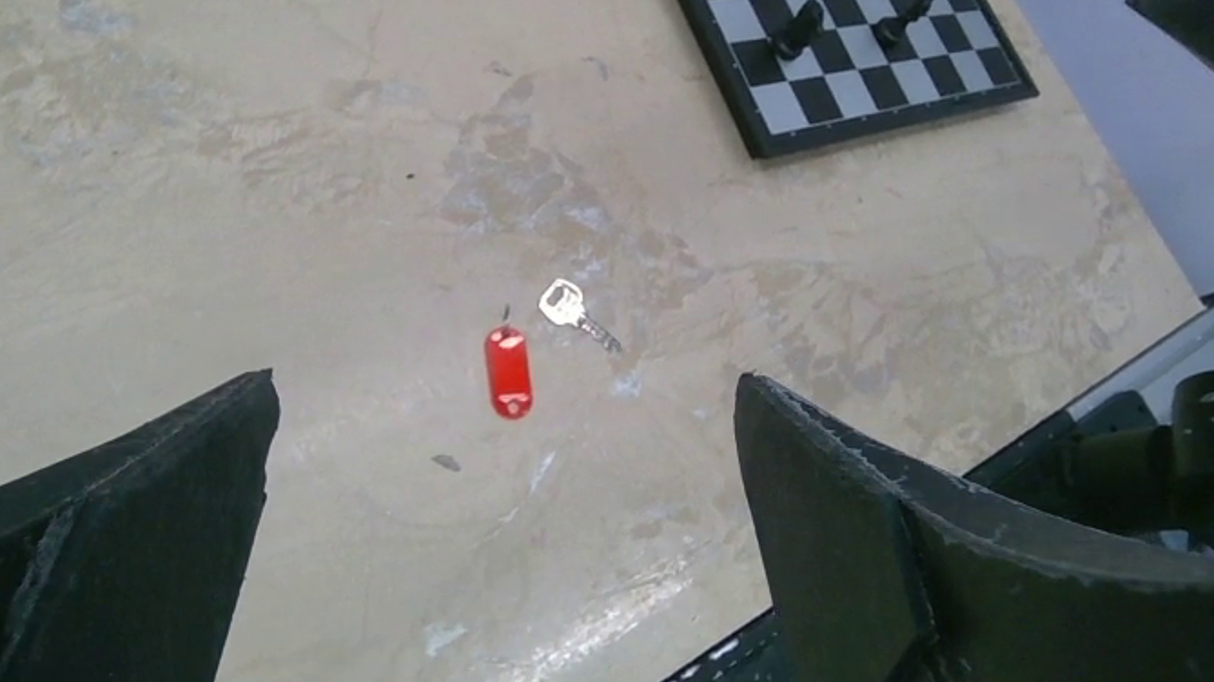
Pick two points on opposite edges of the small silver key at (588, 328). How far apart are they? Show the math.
Actual span: about 5.2 cm
Edges: (548, 287), (613, 353)
Span in pixels = sqrt((613 - 548)^2 + (353 - 287)^2) = 93 px
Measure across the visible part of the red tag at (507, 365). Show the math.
Actual span: about 4.8 cm
Edges: (503, 327), (514, 417)
Span in pixels = sqrt((514 - 503)^2 + (417 - 327)^2) = 91 px
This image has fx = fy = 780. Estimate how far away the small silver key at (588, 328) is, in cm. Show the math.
Distance = focal length * actual span / span in pixels = 780 * 5.2 / 93 = 43.6 cm
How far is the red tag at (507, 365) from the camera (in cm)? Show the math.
Distance = focal length * actual span / span in pixels = 780 * 4.8 / 91 = 41.1 cm
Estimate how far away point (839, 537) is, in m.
0.098
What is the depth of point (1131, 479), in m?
0.482
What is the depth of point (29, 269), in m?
0.348
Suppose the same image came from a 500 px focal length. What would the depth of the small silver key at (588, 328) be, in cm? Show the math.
Distance = focal length * actual span / span in pixels = 500 * 5.2 / 93 = 28.0 cm
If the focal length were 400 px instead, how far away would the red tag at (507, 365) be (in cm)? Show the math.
Distance = focal length * actual span / span in pixels = 400 * 4.8 / 91 = 21.1 cm
